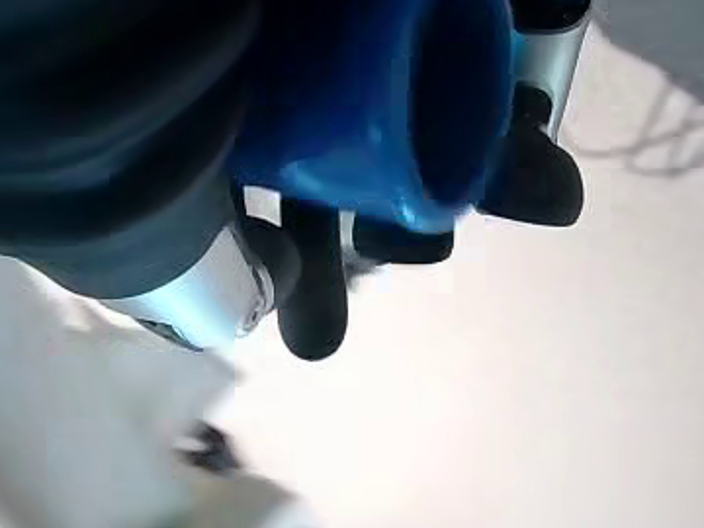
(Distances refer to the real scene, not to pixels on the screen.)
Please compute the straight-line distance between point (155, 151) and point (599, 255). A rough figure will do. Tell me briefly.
Straight-line distance, point (155, 151) to point (599, 255): 61 centimetres.
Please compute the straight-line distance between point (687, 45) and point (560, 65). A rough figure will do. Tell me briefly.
Straight-line distance, point (687, 45) to point (560, 65): 43 centimetres.
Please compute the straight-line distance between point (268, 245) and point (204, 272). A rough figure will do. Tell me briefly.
Straight-line distance, point (268, 245) to point (204, 272): 2 centimetres.
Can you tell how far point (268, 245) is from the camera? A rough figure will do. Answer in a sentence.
Relative to the camera, point (268, 245) sits at a depth of 11 centimetres.
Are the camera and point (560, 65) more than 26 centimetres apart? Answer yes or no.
No.
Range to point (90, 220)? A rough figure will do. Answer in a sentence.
The depth of point (90, 220) is 6 centimetres.
